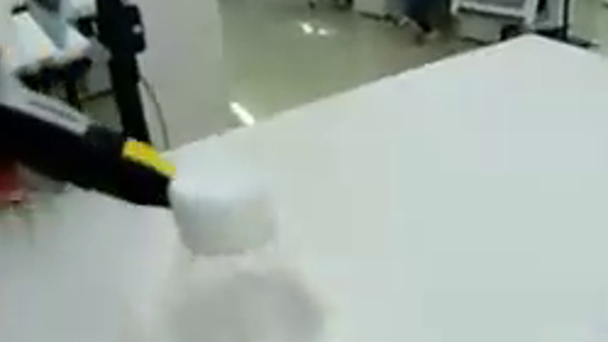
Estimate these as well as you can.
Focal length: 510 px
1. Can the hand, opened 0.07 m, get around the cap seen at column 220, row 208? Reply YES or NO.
YES.
